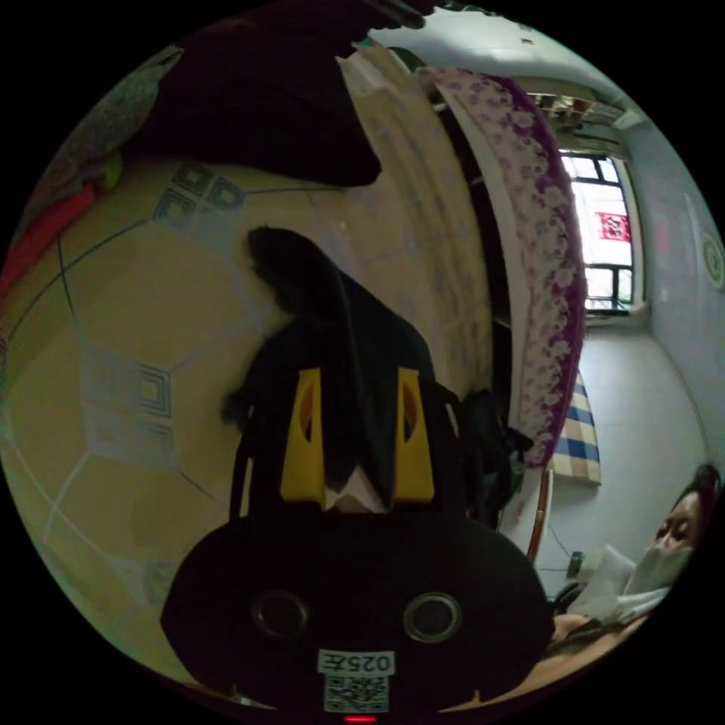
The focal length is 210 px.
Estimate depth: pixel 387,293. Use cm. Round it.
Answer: 39 cm
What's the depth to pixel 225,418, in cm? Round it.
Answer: 17 cm
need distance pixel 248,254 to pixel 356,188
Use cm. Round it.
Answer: 28 cm
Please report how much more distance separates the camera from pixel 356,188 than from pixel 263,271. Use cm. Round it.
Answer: 11 cm
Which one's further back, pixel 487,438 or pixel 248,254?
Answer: Pixel 487,438
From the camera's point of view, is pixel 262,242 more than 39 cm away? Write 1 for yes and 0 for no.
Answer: 0
